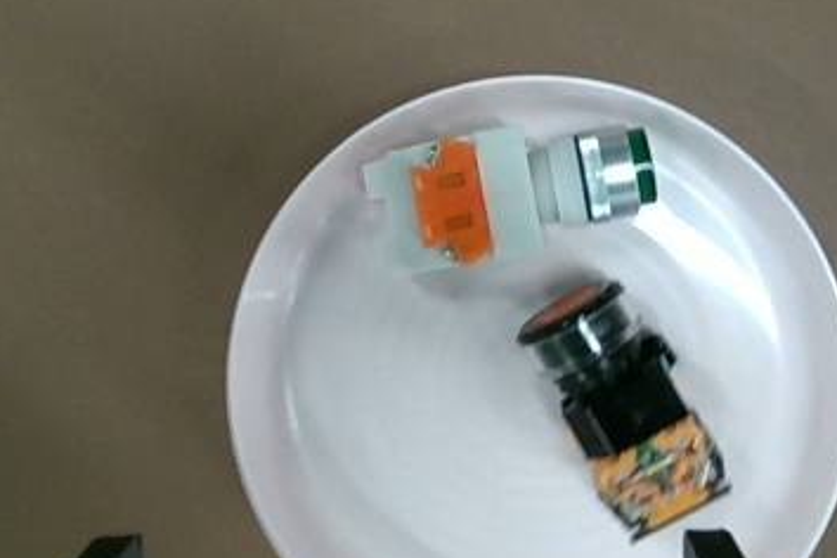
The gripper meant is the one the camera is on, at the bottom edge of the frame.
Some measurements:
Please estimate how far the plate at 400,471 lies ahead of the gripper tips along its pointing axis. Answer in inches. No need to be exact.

about 5 inches

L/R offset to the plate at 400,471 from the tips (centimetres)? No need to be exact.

left: 1 centimetre

